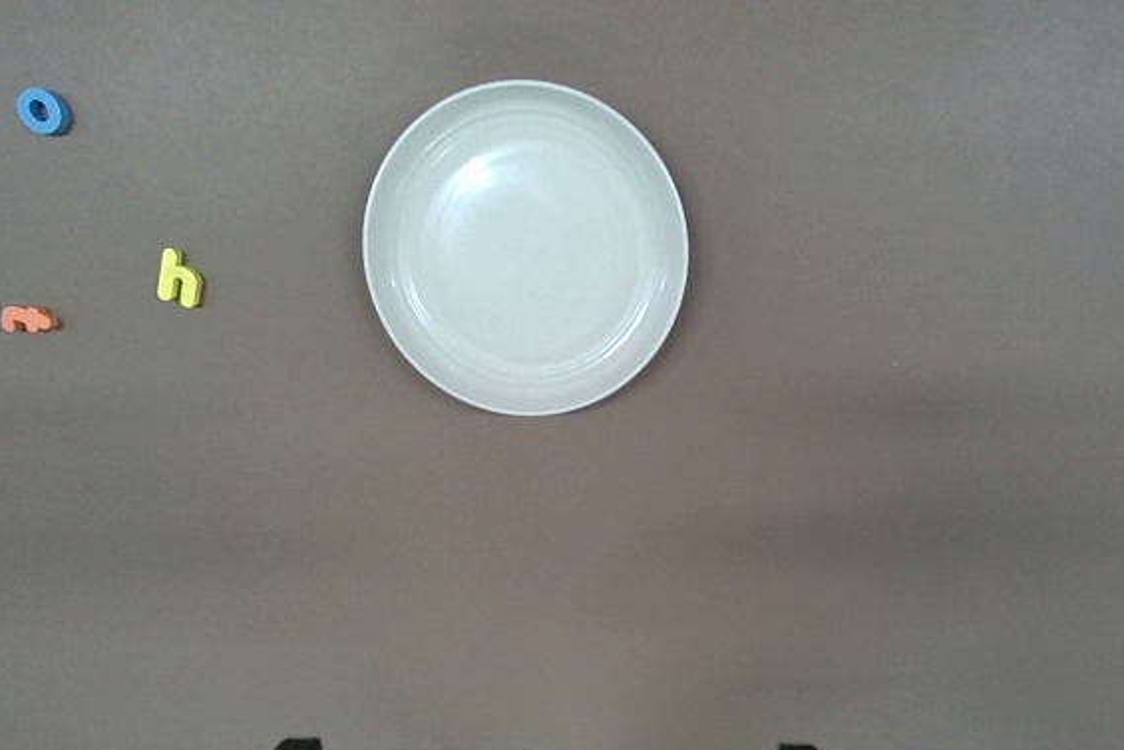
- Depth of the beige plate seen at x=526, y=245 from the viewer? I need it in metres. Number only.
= 0.486
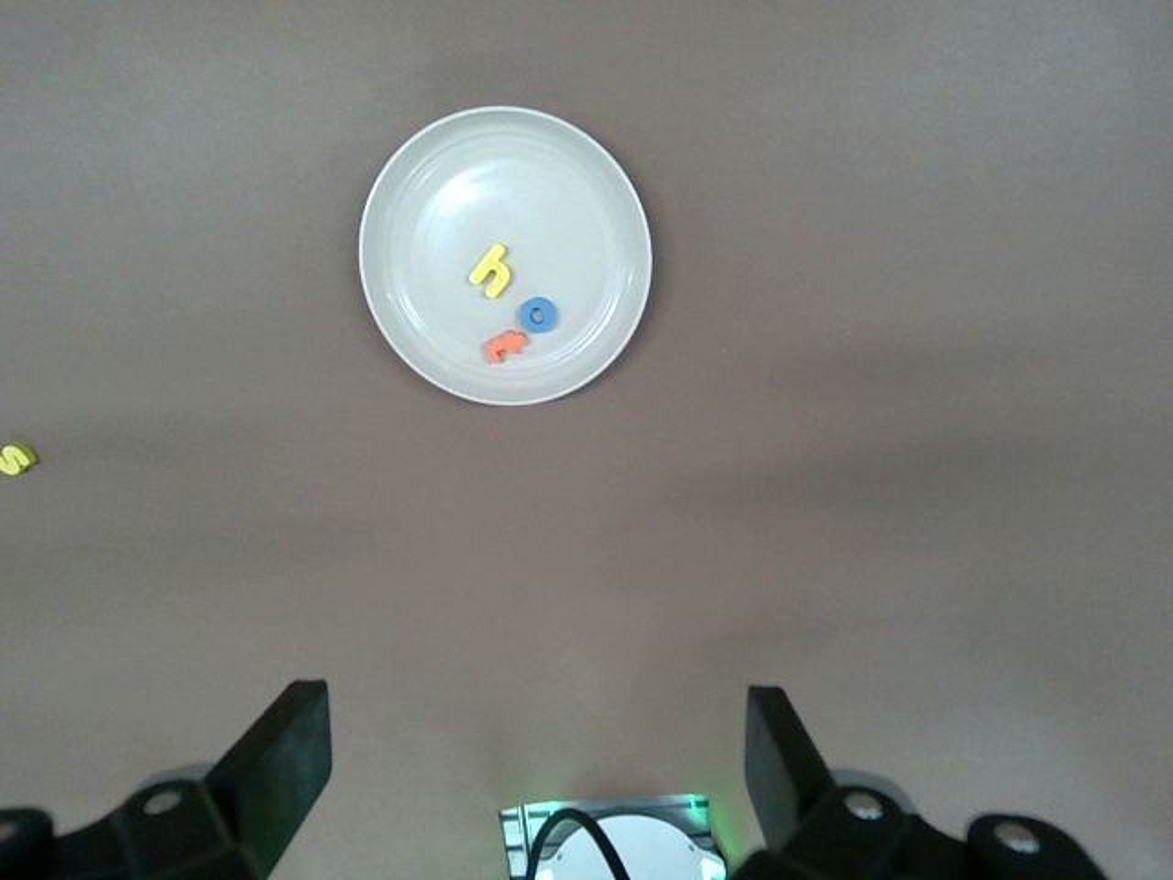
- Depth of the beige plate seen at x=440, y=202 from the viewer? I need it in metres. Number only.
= 0.485
